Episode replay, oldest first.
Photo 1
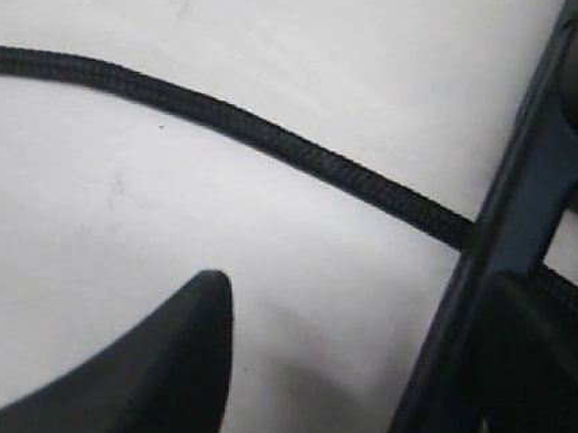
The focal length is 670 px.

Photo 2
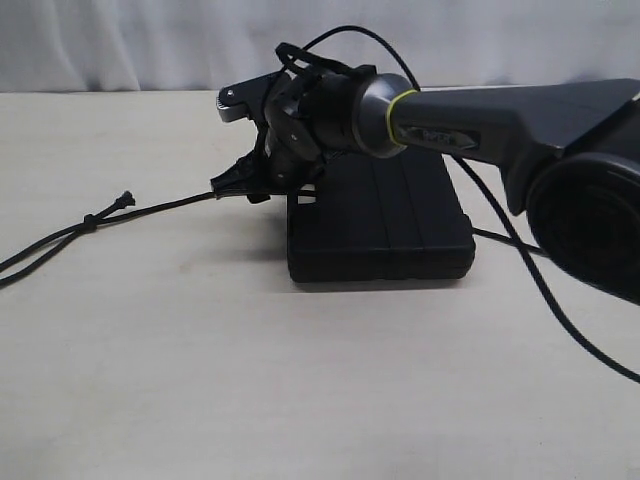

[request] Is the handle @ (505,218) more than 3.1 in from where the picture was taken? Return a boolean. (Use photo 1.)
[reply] true
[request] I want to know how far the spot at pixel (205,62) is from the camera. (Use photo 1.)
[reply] Its depth is about 6.9 in.
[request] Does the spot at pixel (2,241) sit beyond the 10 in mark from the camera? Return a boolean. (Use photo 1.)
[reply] false
